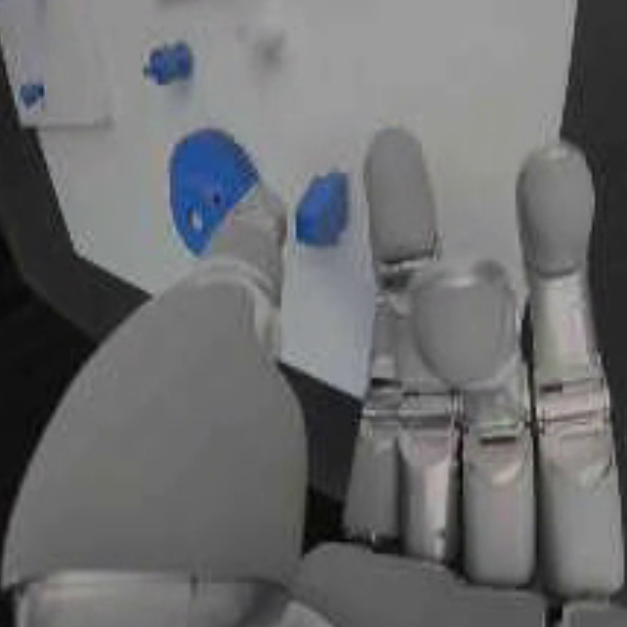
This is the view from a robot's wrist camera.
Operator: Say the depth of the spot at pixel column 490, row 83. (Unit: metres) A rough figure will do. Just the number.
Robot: 0.10
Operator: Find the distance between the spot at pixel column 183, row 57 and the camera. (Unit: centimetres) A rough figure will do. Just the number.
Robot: 15
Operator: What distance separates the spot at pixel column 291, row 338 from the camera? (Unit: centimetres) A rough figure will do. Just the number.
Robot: 21
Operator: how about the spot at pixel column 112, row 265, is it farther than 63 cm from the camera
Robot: no
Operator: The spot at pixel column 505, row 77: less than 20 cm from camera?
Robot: yes
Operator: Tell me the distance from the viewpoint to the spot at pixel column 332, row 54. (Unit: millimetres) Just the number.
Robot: 125
